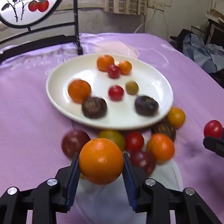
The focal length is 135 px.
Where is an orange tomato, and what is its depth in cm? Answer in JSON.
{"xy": [101, 161], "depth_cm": 9.6}
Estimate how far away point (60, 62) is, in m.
0.357
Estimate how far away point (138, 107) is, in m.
0.221
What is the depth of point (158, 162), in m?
0.166
